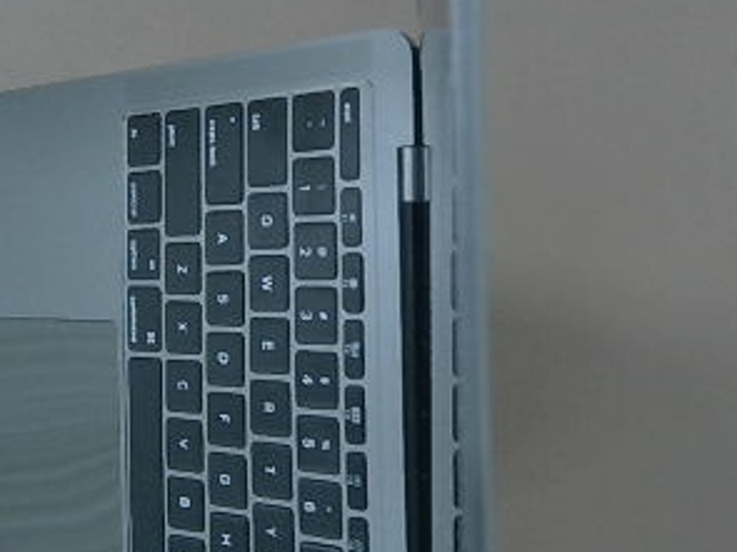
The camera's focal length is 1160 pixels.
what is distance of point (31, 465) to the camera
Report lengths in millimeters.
about 323 mm
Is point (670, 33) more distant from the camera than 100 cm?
no
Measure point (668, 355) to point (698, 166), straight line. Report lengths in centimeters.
about 8.5 cm
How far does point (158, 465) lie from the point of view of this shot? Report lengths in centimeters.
about 29.4 cm
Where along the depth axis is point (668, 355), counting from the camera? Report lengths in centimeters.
about 51.2 cm
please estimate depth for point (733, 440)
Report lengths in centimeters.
about 50.9 cm
